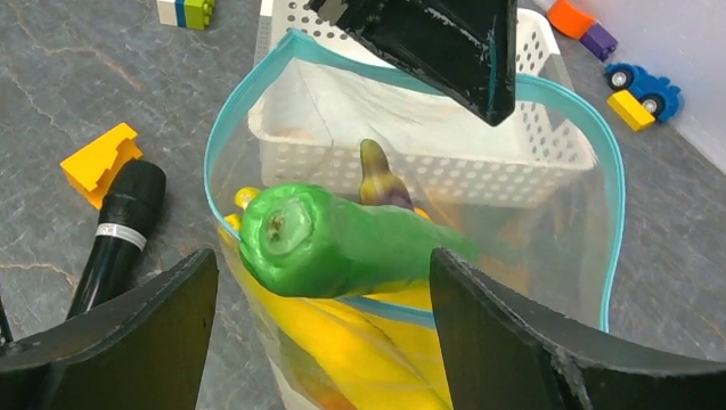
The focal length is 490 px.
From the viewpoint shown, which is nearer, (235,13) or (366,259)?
(366,259)

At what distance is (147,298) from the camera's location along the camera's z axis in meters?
0.098

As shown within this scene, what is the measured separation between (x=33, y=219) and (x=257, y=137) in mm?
198

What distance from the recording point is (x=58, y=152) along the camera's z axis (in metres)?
0.418

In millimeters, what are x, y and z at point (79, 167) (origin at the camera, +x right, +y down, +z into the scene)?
(-229, -30, 381)

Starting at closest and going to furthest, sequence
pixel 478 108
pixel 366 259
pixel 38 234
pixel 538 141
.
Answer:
pixel 366 259
pixel 478 108
pixel 38 234
pixel 538 141

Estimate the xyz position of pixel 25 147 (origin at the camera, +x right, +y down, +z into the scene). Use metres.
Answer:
(-0.298, -0.051, 0.413)

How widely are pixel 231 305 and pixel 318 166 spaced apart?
5.17 inches

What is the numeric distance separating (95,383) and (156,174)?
1.147 ft

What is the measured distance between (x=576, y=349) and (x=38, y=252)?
41.1cm

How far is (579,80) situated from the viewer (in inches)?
24.41

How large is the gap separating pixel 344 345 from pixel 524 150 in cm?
36.7

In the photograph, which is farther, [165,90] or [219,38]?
[219,38]

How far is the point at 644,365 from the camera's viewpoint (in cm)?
6.8

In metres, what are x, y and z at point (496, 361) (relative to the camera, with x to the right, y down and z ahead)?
(0.025, 0.029, 0.094)

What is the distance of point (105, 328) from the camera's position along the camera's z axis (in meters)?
0.082

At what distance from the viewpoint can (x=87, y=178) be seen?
1.245 feet

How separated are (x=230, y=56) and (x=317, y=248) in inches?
17.85

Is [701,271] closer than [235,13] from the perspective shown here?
Yes

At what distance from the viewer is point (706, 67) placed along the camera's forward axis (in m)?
0.587

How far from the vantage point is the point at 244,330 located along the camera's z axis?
14.76 inches

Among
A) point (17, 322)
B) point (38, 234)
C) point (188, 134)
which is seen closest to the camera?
point (17, 322)

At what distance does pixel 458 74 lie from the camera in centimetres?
20.2
